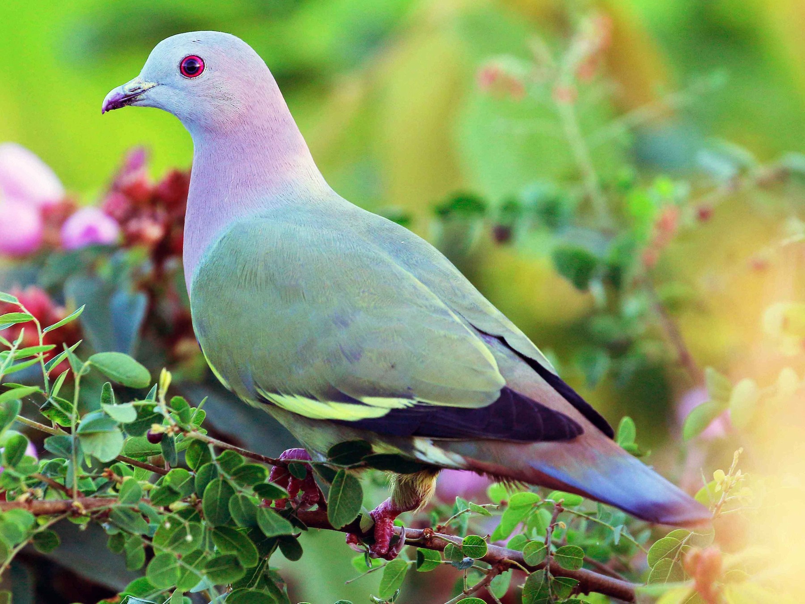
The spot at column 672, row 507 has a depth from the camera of 15.7 inches.
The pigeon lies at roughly 17.8 inches from the camera.
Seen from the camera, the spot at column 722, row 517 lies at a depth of 16.6 inches.
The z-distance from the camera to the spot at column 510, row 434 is 16.5 inches.
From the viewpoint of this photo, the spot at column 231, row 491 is 15.9 inches away.
